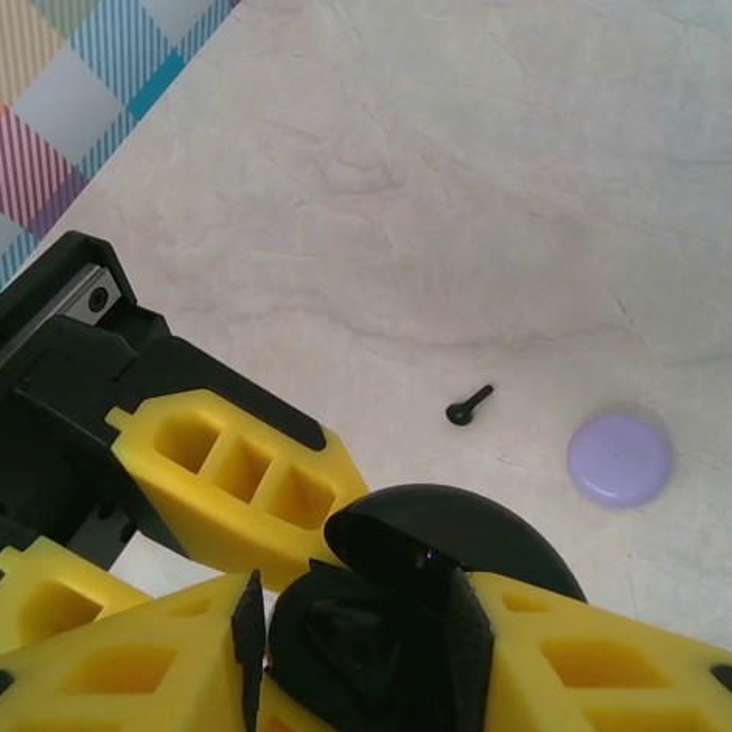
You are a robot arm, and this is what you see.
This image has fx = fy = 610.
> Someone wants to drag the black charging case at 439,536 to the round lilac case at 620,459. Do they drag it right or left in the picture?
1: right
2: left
1
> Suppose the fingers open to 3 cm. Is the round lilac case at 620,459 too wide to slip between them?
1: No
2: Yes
2
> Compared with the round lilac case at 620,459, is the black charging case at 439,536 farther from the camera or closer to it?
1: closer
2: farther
1
